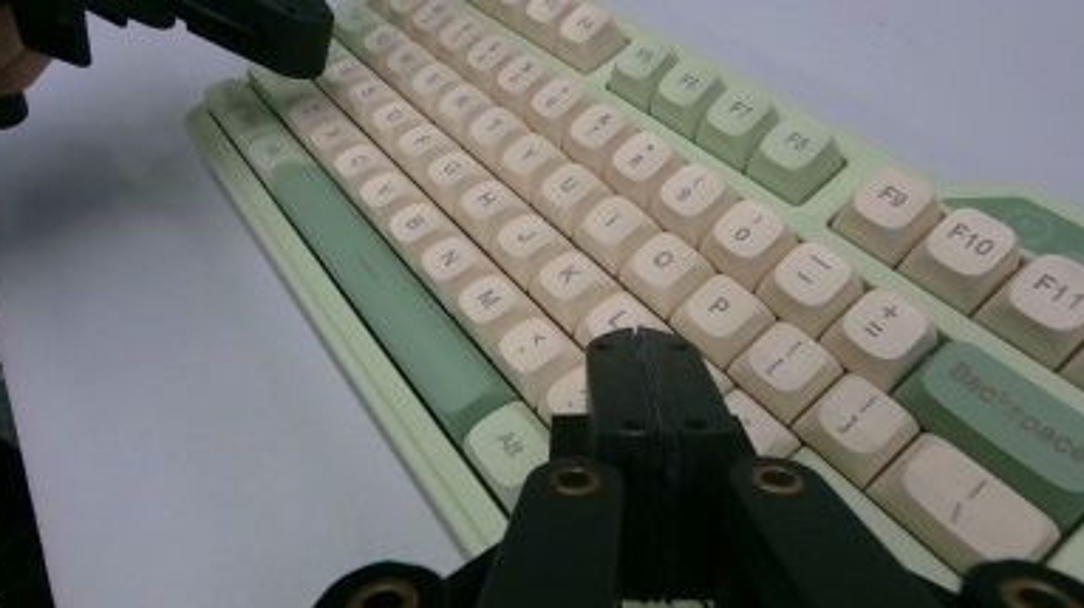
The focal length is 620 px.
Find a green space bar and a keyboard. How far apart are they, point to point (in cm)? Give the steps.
Green space bar: at (459, 386), depth ≈ 14.5 cm
Keyboard: at (530, 185), depth ≈ 17.6 cm
Difference across the image ≈ 5.7 cm
Depth difference = 17.6 - 14.5 = 3.1 cm
Total distance = √(difference across the image² + depth difference²) = √(5.7² + 3.1²) = 6.5 cm
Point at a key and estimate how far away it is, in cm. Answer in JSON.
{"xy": [1048, 309], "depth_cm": 12.0}
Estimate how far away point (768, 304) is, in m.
0.142
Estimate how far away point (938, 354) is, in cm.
12.2
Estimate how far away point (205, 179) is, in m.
0.251
